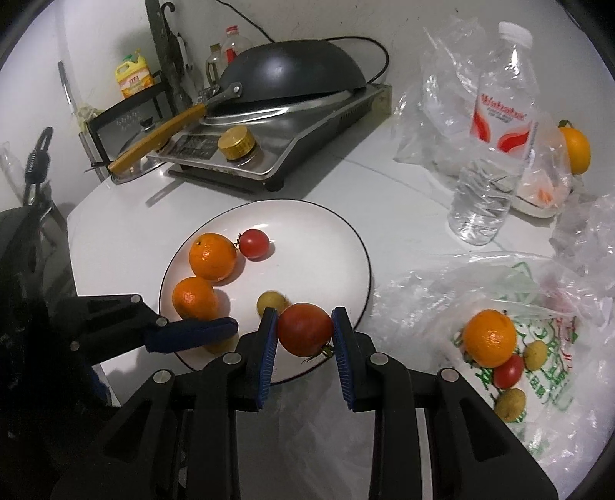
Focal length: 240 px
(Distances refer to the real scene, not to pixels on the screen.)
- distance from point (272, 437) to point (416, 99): 38.5 centimeters
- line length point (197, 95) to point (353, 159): 84.0 centimeters
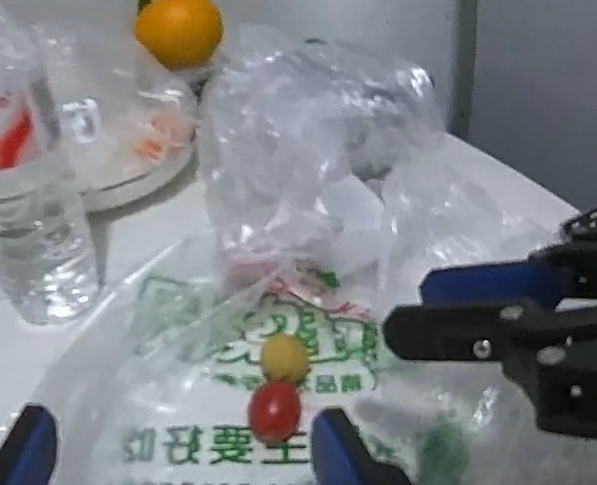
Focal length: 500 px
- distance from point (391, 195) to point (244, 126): 9.5 centimeters
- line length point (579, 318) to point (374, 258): 17.3 centimeters
